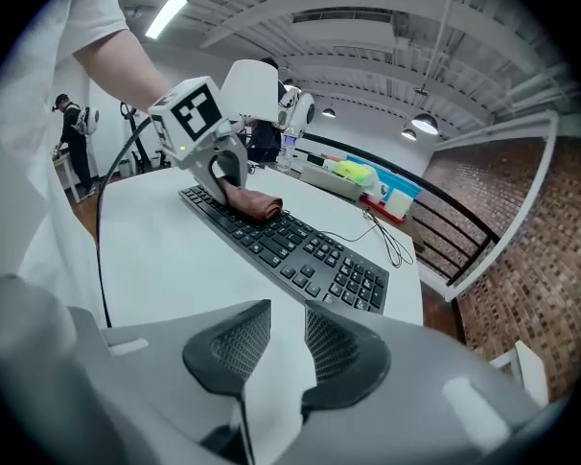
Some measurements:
### What's the camera's distance to the spot at [338, 283]? Give it in metres. Just the number.
0.181

### How far back from the lens is the spot at [229, 289]? Give it in metres. Just the number.
0.158

### How far is the spot at [350, 173] to the spot at [338, 283]? Give it in metres. Just the number.
0.459

### Can you tell me which is farther away, the spot at [223, 118] or the spot at [173, 187]?
spot at [173, 187]

### How far does the spot at [344, 321] lie from the point of view of this shot? Give it in metres. Just the number.
0.072

### What's the spatial distance between the spot at [344, 321] and the spot at [414, 270]? Give it in metres. Just the number.
0.321

### How far off is the spot at [350, 173] from whoever took this picture? Give it in metres. Just the number.
0.500

